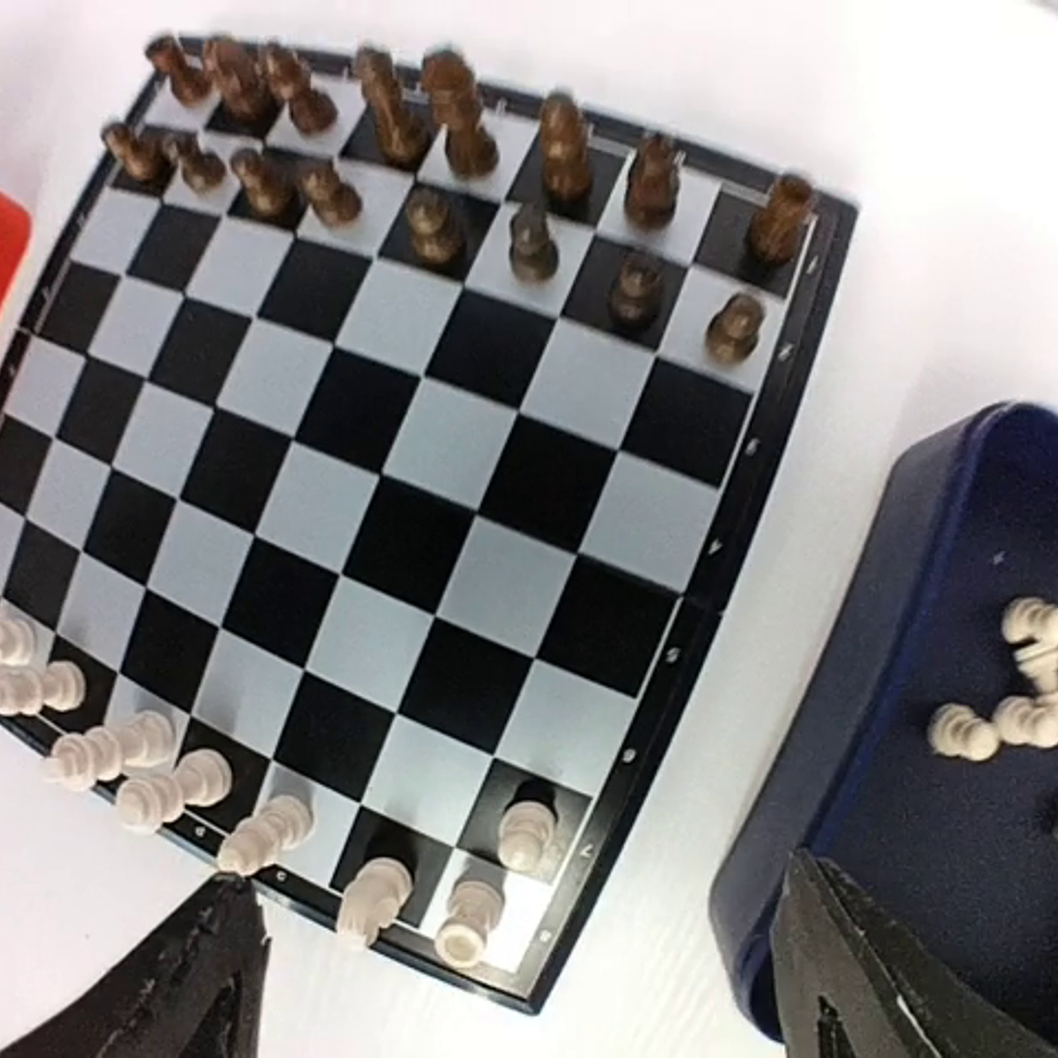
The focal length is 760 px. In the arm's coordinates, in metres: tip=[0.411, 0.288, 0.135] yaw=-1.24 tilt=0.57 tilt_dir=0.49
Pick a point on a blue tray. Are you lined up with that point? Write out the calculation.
Blue tray: pixel (873, 726)
Going straight down, the gripper lands at: (563, 752)
Gap right in the picture ≈ 0.078 m
Gap up in the picture ≈ 0.010 m
Picture right, in the arm's axes = (cos(yaw), sin(yaw)) = (cos(-1.24), sin(-1.24)) = (0.325, -0.946)
Picture up, in the arm's axes = (-sin(yaw), cos(yaw)) = (0.946, 0.325)
Move = gap right * picture right + gap up * picture up = 0.078 * (0.325, -0.946) + 0.010 * (0.946, 0.325) = (0.035, -0.071) m
New position = tip + move = (0.411, 0.288) + (0.035, -0.071) = (0.446, 0.217) m
Distance to move = sqrt(0.035^2 + (-0.071)^2) = 0.079 m
Lined up (within 0.02 m)? 0.079 >= 0.02, so no
